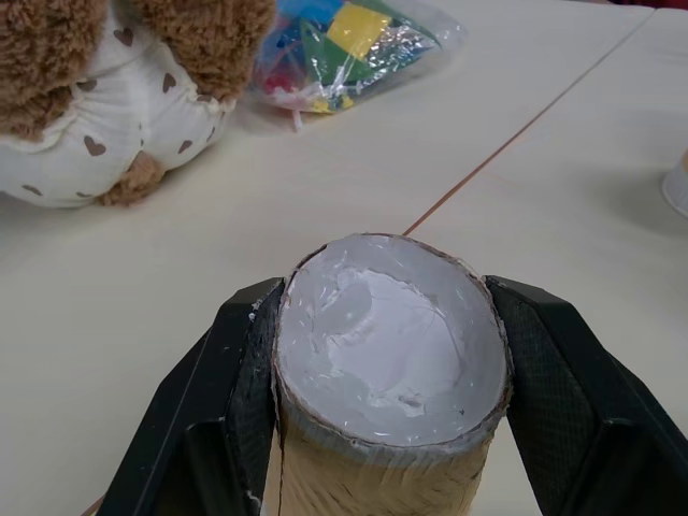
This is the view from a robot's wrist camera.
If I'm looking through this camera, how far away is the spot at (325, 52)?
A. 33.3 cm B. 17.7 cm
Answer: A.
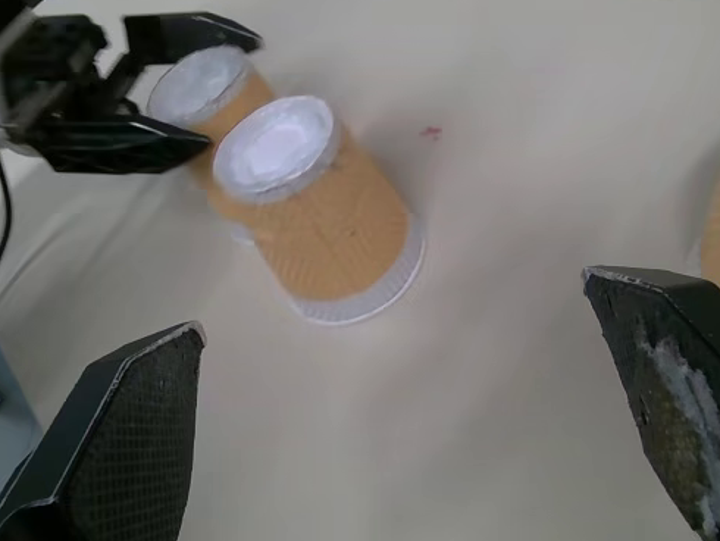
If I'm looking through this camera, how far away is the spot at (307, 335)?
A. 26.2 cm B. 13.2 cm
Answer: A.
